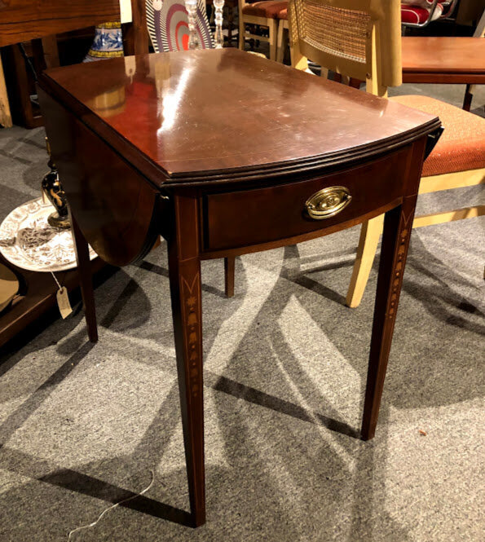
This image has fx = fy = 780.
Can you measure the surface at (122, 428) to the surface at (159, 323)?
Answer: 0.44 m.
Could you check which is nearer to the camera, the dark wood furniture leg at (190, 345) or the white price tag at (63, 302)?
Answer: The dark wood furniture leg.
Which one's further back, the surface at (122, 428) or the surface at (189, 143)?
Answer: The surface at (122, 428).
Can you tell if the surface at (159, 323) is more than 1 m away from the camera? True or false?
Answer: True.
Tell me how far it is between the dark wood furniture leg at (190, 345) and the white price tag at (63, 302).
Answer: 0.83 m.
